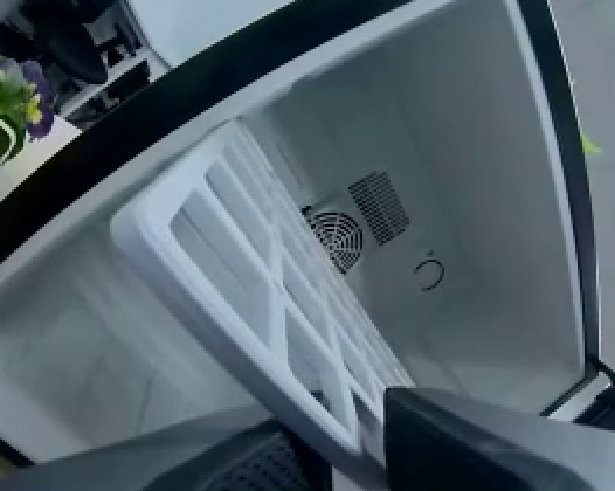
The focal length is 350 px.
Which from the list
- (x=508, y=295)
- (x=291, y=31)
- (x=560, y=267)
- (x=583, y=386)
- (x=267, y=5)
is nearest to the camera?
(x=291, y=31)

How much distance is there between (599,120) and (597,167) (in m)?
0.545

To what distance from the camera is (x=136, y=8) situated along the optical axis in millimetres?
1846

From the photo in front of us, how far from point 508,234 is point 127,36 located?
2.357 meters

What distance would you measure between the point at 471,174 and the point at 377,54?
151 millimetres

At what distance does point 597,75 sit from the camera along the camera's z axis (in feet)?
6.918

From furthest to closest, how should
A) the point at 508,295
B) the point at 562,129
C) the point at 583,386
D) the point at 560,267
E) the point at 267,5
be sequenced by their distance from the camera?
the point at 267,5
the point at 508,295
the point at 583,386
the point at 560,267
the point at 562,129

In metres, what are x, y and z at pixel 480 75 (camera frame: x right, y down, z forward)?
(0.109, -0.109, 0.194)

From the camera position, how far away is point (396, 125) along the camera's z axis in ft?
1.175

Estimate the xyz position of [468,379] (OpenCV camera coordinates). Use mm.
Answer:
(179, 156, 363)

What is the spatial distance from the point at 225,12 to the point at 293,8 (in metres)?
3.101

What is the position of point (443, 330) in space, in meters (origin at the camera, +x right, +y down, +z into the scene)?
(0.173, 0.113, 0.430)

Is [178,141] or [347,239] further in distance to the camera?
[347,239]

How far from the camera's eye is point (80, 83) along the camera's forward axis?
1.968 m

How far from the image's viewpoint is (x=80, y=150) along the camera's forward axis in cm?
13.8

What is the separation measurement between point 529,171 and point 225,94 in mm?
195

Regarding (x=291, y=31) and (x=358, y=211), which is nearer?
(x=291, y=31)

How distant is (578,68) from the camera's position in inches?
88.16

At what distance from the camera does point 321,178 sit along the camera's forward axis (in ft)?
1.225

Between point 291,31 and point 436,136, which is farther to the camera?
point 436,136

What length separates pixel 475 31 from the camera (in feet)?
0.564

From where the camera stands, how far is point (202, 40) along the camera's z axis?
2.728 m

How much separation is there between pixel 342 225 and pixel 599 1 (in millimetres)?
2946
